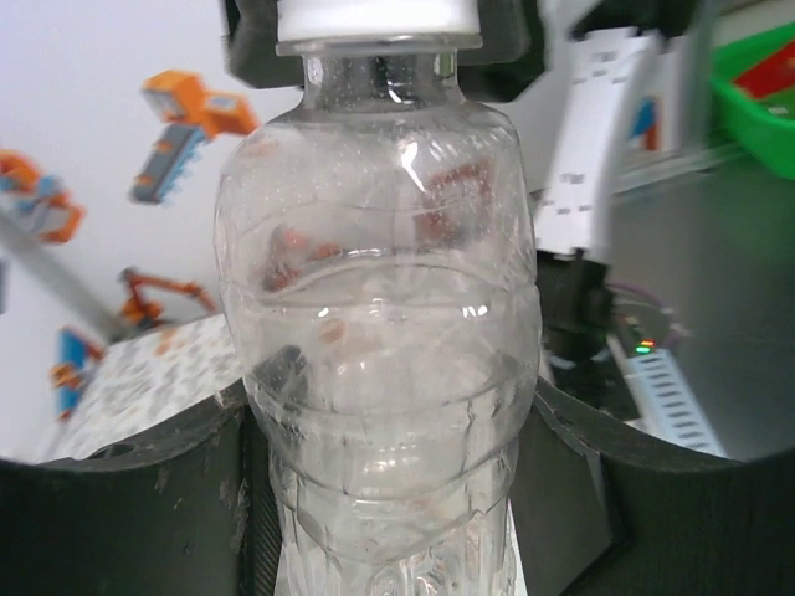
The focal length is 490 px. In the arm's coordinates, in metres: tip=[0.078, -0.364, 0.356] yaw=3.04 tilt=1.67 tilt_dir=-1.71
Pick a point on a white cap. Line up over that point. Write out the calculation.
White cap: pixel (304, 19)
Spot straight below the gripper: below the picture
Error right in the picture ≈ 0.021 m
Error up in the picture ≈ -0.011 m, ignoring height (the point only appears above the landing spot because of the viewpoint)
Picture right, in the arm's axes = (cos(yaw), sin(yaw)) = (cos(3.04), sin(3.04)) = (-0.995, 0.101)
Picture up, in the arm's axes = (-sin(yaw), cos(yaw)) = (-0.101, -0.995)
Move = error right × picture right + error up × picture up = 0.021 × (-0.995, 0.101) + (-0.011) × (-0.101, -0.995) = (-0.020, 0.013) m
Goal = tip + move = (0.078, -0.364) + (-0.020, 0.013) = (0.058, -0.351) m
Distance to move = √((-0.020)² + 0.013²) = 0.024 m
Lined up to begin with (within 0.02 m)? 0.024 ≥ 0.02, so no
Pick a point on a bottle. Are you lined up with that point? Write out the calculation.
Bottle: pixel (377, 253)
Spot straight below the gripper: below the picture
Error right in the picture ≈ 0.023 m
Error up in the picture ≈ -0.036 m, ignoring height (the point only appears above the landing spot because of the viewpoint)
Picture right, in the arm's axes = (cos(yaw), sin(yaw)) = (cos(3.04), sin(3.04)) = (-0.995, 0.101)
Picture up, in the arm's axes = (-sin(yaw), cos(yaw)) = (-0.101, -0.995)
Move = error right × picture right + error up × picture up = 0.023 × (-0.995, 0.101) + (-0.036) × (-0.101, -0.995) = (-0.019, 0.038) m
Goal = tip + move = (0.078, -0.364) + (-0.019, 0.038) = (0.059, -0.326) m
Distance to move = √((-0.019)² + 0.038²) = 0.042 m
Lined up (within 0.02 m)? 0.042 ≥ 0.02, so no
